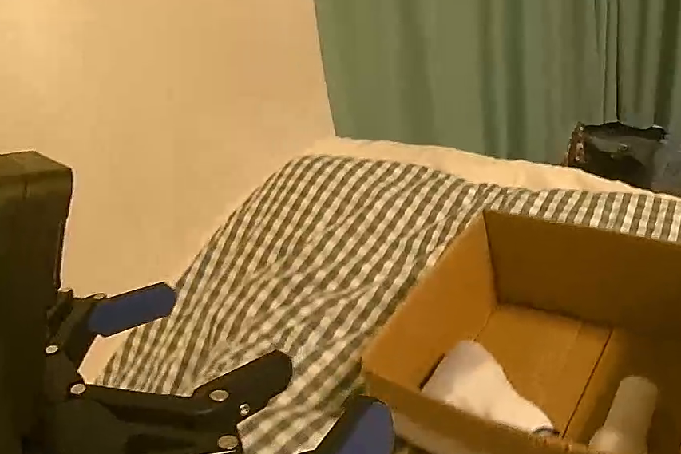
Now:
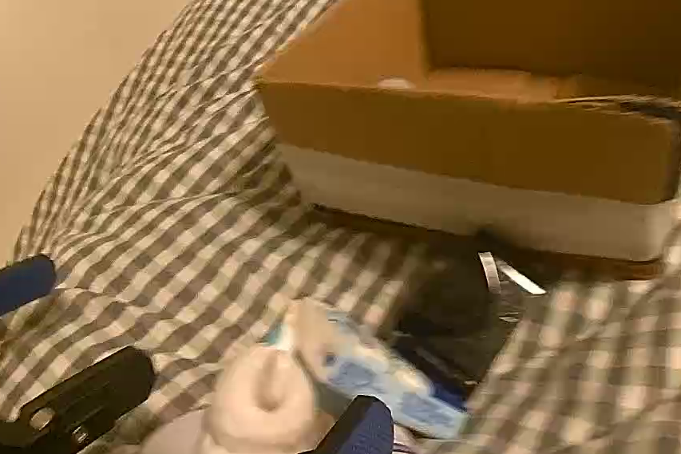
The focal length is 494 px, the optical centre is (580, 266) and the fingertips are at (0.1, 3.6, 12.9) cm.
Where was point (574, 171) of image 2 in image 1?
out of view
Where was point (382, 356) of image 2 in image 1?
out of view
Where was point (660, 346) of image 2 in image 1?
out of view
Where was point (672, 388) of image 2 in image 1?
out of view
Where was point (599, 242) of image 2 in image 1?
out of view
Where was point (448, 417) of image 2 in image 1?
out of view
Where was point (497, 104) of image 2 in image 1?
[553, 448]
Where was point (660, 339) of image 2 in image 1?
out of view
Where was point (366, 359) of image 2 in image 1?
out of view
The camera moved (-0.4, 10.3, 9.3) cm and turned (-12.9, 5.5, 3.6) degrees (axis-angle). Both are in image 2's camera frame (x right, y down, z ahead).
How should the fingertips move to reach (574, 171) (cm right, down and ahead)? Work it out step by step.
Match in image 1: out of view, so can't triangulate
Depth by eye ≈ 20.1 cm
Right of the camera = (x - centre x) · depth / focal length = (574 - 580) · 20.1 / 494 = -0.2 cm
Down from the camera = (y - centre y) · depth / focal length = (171 - 266) · 20.1 / 494 = -3.9 cm
From the fingertips = (right, down, depth) - fingertips = (-0.2, -3.9, 20.1) - (0.1, 3.6, 12.9) = (-0.3, -7.5, 7.2) cm
Is that point where the fingertips would close? no
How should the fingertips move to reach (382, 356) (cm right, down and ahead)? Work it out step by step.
Match in image 1: out of view, so can't triangulate
Depth by eye ≈ 16.8 cm
Right of the camera ≈ -7.2 cm
Down from the camera ≈ 3.3 cm
From the fingertips = (right, down, depth) - fingertips = (-7.2, 3.3, 16.8) - (0.1, 3.6, 12.9) = (-7.3, -0.3, 3.9) cm
Is that point where the fingertips would close? no
